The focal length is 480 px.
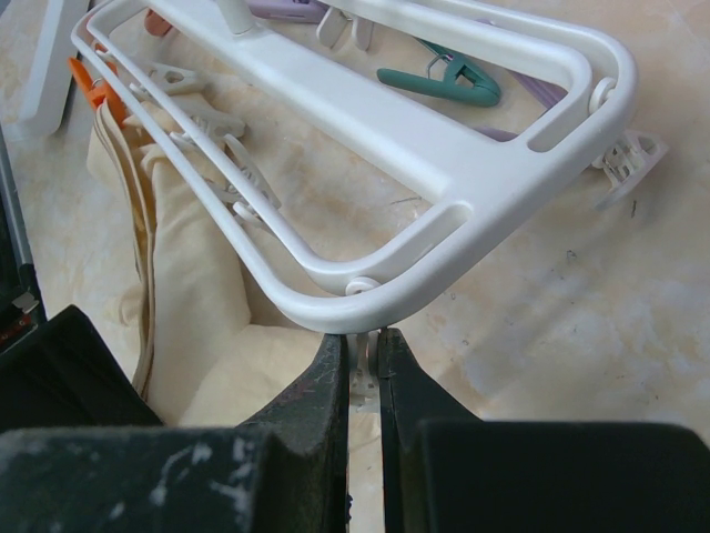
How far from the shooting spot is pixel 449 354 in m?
0.218

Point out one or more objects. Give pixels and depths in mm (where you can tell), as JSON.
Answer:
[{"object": "hanger", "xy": [438, 167]}, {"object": "small white clip", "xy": [364, 366]}, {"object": "orange clip", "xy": [81, 79]}, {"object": "green clip", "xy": [438, 77], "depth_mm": 249}]

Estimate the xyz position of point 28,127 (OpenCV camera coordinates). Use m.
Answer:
(-0.268, -0.114, 0.410)

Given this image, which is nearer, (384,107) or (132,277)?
(384,107)

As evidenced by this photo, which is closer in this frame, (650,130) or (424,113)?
(424,113)

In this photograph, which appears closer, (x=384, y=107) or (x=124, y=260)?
(x=384, y=107)

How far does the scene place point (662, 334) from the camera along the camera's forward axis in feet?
0.579

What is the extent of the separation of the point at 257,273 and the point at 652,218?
0.156m

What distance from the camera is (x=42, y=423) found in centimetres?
19.7

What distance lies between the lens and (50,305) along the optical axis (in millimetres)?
389

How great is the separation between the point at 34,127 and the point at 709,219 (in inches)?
18.75

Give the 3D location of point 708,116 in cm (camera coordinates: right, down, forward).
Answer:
(14.2, -6.0, 18.2)

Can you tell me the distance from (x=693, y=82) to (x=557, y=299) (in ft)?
0.344

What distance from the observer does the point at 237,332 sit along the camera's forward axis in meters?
0.255

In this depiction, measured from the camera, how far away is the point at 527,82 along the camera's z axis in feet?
0.719

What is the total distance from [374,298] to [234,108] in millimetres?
246

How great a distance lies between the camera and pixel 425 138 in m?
0.147

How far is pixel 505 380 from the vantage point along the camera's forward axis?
0.204m
